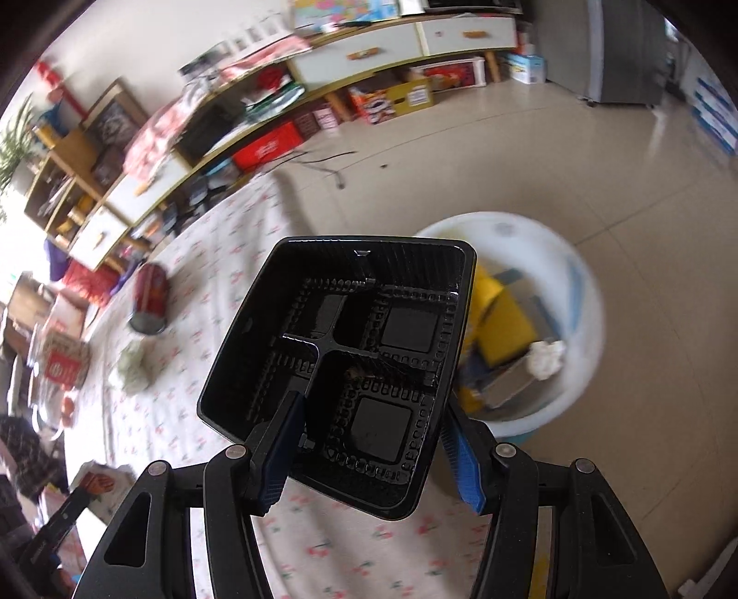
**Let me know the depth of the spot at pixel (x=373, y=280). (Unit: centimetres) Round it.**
Maybe 15 cm.

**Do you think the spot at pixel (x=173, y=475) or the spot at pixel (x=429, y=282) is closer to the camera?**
Going with the spot at pixel (x=173, y=475).

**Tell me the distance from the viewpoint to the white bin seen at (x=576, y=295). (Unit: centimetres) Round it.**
It's about 19 cm away.

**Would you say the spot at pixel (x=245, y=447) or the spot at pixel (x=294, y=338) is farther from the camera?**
I think the spot at pixel (x=294, y=338).

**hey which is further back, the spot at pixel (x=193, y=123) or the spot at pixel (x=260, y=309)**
the spot at pixel (x=193, y=123)

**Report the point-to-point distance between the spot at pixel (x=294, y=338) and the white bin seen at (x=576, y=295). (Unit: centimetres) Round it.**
They're about 22 cm apart.

